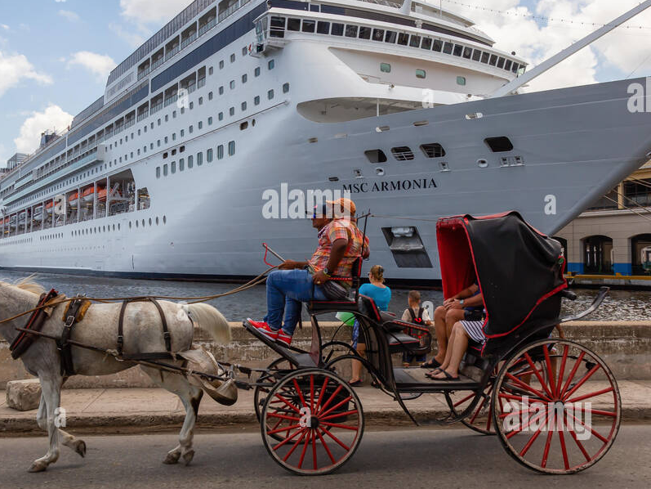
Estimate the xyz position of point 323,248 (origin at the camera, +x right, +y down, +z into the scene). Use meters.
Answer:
(-0.03, 0.04, 5.37)

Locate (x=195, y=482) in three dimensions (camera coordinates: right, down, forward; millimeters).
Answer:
(-917, 1676, 4214)

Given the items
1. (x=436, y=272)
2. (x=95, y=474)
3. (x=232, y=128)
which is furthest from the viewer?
(x=232, y=128)

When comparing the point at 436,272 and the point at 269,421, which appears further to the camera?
the point at 436,272

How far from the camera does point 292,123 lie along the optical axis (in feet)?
77.6

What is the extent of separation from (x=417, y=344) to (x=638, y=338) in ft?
14.2

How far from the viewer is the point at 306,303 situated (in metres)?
5.06

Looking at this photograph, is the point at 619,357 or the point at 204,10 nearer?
the point at 619,357

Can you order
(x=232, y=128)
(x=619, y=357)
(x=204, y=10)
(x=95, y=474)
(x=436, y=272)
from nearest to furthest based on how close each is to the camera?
(x=95, y=474), (x=619, y=357), (x=436, y=272), (x=232, y=128), (x=204, y=10)

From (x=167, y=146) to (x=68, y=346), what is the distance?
99.1ft

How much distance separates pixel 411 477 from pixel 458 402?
48.9 inches

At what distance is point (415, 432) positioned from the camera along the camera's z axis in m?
5.83

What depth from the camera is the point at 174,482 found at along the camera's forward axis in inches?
167

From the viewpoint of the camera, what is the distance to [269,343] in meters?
5.00

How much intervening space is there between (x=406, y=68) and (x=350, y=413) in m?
23.7

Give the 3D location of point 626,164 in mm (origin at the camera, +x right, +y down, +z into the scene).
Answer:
(8950, -2375, 18187)

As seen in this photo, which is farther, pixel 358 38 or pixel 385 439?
pixel 358 38

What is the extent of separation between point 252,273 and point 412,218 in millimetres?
9161

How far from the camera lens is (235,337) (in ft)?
24.6

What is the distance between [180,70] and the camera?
34.0 metres

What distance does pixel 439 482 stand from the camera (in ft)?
14.0

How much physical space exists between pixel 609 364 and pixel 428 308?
2.62m

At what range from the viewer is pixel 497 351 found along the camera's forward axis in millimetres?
4818
